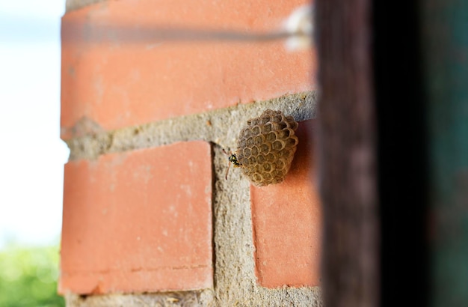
Do you know how wide the wasp is? Answer: The physical width of the wasp comes out to 0.4 centimeters.
From where this photo was taken, how far away is the wasp? Answer: The z-distance from the camera to the wasp is 36.9 centimeters.
